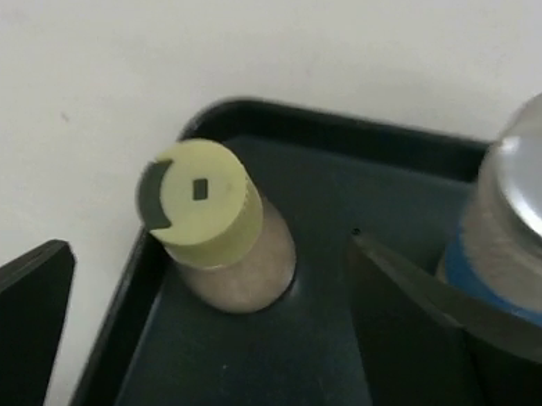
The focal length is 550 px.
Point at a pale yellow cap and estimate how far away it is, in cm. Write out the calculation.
Location: (200, 205)
Edges: (157, 156), (246, 251)
Size in the image = √((246 - 157)² + (251 - 156)²) = 130 px
Real size ≈ 5.5 cm
Distance from the camera = focal length · real size / size in the image = 550 · 5.5 / 130 = 23.3 cm
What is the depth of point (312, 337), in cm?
28.8
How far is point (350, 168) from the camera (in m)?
0.32
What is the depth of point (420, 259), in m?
0.29
